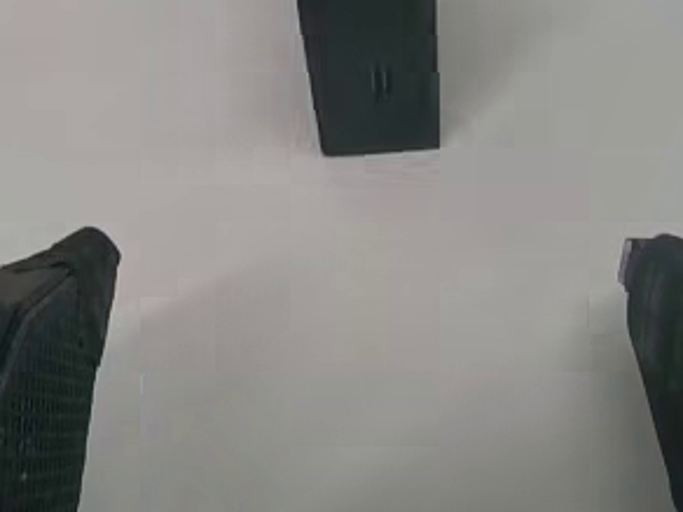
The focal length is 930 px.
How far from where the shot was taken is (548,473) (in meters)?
0.103

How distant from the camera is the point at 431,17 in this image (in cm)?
12.4

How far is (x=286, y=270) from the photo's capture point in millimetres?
135

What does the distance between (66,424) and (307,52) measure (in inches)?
2.55

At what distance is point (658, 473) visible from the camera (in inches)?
3.96

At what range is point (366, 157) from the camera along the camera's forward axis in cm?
14.5

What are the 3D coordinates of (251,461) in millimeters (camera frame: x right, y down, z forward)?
(-10, 23, 107)

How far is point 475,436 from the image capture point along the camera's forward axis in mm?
111

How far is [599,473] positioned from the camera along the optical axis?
103mm

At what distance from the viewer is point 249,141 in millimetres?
154

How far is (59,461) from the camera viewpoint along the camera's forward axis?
0.081 metres

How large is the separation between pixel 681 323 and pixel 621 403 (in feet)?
0.079

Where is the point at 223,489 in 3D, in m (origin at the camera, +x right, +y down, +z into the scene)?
(-0.013, 0.026, 0.103)

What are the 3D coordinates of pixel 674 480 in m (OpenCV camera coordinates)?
(0.031, 0.021, 0.088)

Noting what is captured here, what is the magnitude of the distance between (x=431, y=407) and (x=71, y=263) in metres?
0.048
